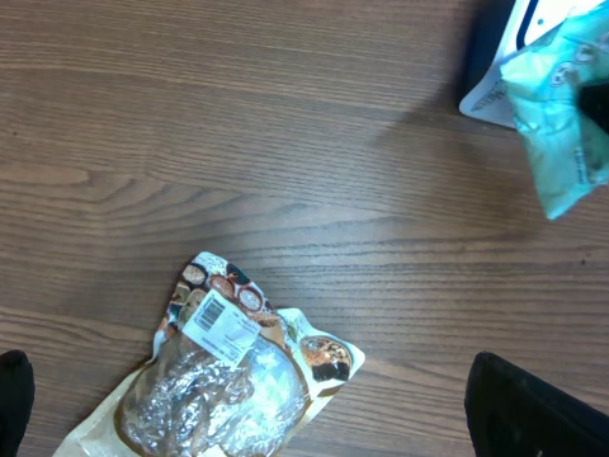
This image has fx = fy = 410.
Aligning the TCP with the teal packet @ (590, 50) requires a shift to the right.
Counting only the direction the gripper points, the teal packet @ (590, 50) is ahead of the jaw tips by 181mm.
